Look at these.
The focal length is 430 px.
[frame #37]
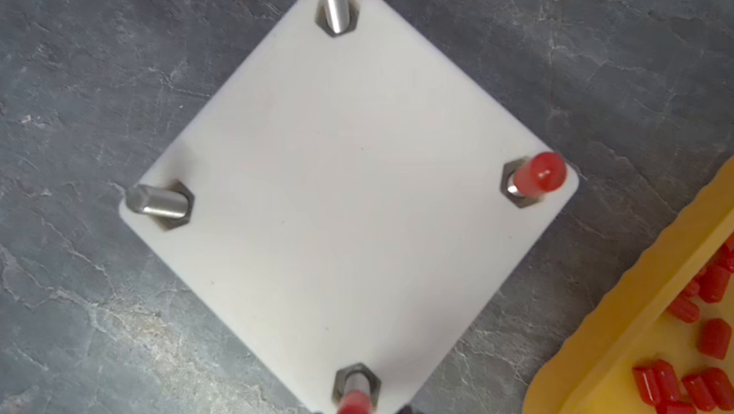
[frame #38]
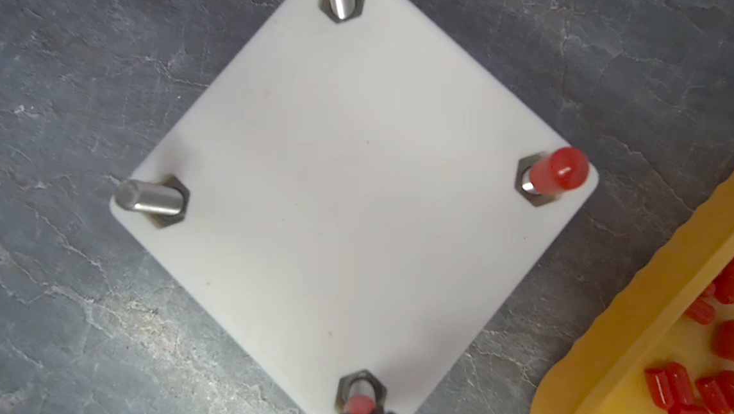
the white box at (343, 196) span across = 107 mm.
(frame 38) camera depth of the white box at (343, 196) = 131 mm.
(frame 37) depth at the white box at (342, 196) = 137 mm.
